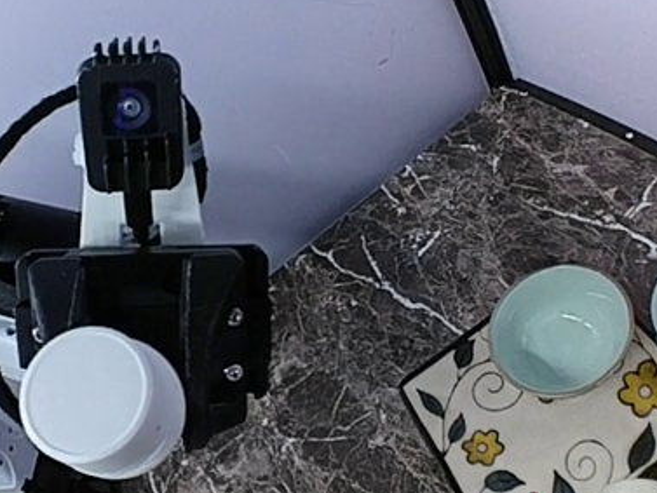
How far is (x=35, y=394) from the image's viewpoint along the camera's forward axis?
10.5 cm

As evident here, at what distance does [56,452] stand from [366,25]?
697mm

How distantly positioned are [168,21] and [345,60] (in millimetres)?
229

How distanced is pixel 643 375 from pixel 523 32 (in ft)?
1.539

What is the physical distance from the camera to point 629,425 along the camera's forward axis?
16.92 inches

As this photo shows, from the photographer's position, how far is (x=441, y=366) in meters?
0.542

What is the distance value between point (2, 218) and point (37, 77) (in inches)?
13.80

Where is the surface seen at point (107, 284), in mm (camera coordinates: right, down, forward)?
(-81, 14, 209)

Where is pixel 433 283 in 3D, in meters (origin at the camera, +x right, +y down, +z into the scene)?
(0.112, 0.038, 0.631)

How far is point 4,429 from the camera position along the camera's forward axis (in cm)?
47.8

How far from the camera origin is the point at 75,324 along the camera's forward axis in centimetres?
17.5

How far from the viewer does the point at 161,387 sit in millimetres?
112

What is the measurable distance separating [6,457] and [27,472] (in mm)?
31

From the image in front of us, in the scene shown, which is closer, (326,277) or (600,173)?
(600,173)

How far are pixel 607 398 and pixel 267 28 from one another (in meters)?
0.521

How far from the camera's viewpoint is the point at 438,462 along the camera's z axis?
497 millimetres

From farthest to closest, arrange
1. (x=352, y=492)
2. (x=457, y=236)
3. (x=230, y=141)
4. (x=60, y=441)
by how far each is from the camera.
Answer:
(x=230, y=141), (x=457, y=236), (x=352, y=492), (x=60, y=441)

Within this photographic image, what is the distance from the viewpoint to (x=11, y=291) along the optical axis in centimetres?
27.9

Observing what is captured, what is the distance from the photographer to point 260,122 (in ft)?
2.319

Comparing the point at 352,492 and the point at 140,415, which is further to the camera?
the point at 352,492

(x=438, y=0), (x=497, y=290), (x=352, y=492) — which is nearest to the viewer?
(x=352, y=492)

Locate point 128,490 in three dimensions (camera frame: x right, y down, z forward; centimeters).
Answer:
(-22.4, 28.2, 61.9)

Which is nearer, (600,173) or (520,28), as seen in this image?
(600,173)
